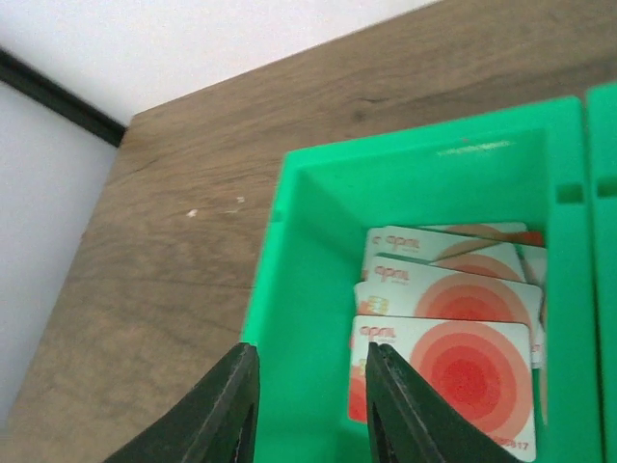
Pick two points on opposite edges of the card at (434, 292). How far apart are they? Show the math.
True size ≈ 9.0 cm
Edges: (358, 284), (540, 304)
Apparent size = √((540 - 358)² + (304 - 284)²) = 183 px
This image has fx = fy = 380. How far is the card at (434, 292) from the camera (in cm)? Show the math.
Depth = focal length · true size / apparent size = 380 · 9.0 / 183 = 18.7 cm
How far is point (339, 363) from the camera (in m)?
0.205
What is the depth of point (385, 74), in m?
0.284
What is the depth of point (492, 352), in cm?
16.8
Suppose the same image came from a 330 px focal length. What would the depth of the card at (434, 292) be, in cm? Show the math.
Depth = focal length · true size / apparent size = 330 · 9.0 / 183 = 16.2 cm
